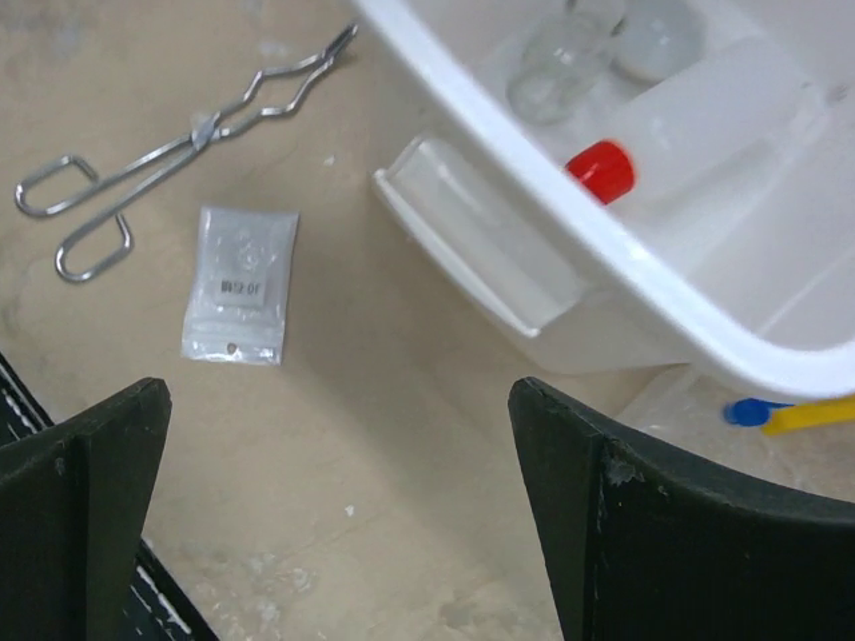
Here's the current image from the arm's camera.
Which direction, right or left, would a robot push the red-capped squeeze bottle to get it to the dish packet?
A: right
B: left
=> B: left
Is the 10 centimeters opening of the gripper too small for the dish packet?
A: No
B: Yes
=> A: No
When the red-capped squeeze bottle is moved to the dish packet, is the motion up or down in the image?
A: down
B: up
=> A: down
